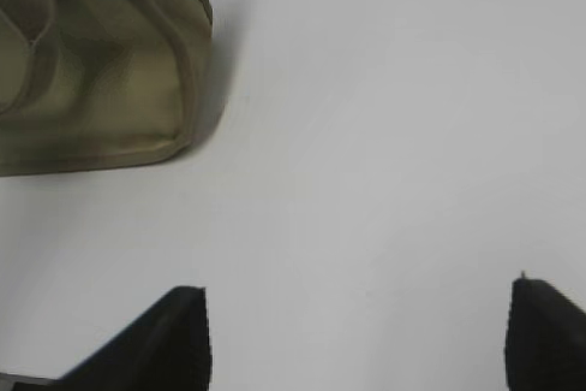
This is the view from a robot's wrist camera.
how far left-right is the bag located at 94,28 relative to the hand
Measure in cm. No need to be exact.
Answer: Close to 16 cm left.
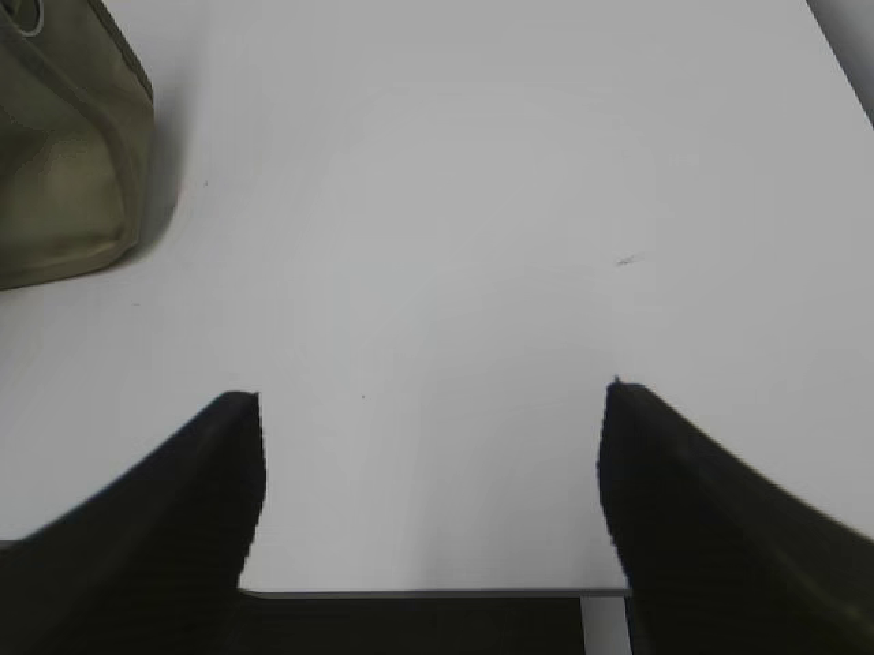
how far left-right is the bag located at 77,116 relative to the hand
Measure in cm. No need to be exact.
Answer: Close to 19 cm left.
